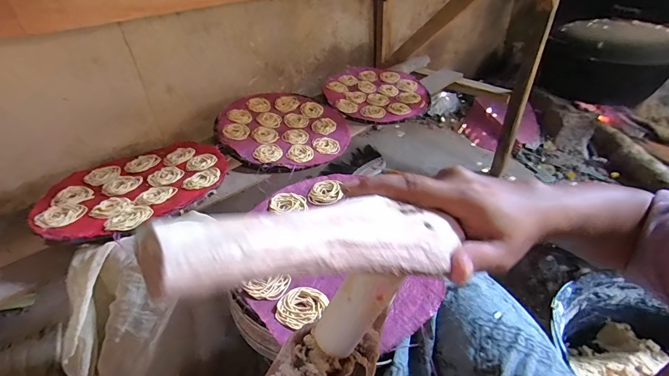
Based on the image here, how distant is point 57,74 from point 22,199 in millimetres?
360

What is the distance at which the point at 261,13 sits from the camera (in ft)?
3.455

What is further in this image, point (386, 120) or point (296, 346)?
point (386, 120)

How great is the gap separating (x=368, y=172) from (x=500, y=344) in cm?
95.8

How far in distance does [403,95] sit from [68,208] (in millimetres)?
936

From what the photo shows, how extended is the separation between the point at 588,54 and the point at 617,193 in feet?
3.878

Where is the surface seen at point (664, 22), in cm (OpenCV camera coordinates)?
(139.6, -70.0, 135.7)

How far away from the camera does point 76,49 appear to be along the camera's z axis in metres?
0.830

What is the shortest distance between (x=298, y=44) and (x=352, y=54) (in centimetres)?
26.2

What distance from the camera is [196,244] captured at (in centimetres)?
9.6

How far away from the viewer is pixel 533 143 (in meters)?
1.422

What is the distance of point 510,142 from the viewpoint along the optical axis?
1250 millimetres

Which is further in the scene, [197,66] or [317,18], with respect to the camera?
[317,18]

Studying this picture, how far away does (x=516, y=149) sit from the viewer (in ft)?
4.642

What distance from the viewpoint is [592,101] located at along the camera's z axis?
4.835 feet

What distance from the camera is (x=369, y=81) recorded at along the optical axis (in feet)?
3.778

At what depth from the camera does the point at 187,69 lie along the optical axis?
3.297 ft

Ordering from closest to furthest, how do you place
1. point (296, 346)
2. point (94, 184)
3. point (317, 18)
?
1. point (296, 346)
2. point (94, 184)
3. point (317, 18)

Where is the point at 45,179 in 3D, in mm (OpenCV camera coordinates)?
(-800, -24, 921)

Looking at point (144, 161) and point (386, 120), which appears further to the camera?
point (386, 120)

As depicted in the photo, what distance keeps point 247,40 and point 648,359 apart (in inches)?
50.96

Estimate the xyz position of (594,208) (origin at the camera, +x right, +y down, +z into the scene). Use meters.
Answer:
(0.232, 0.018, 0.289)

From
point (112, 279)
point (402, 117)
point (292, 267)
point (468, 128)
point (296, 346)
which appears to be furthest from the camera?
point (468, 128)
